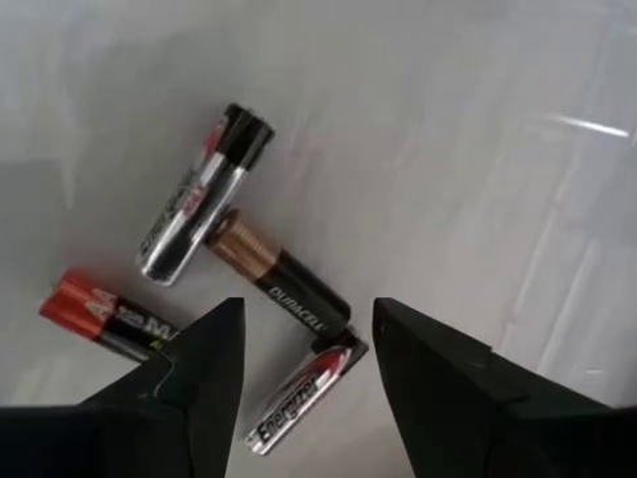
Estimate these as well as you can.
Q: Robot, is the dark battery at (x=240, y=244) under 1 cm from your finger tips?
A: No
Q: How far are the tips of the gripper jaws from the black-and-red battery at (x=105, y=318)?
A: 5.2 cm
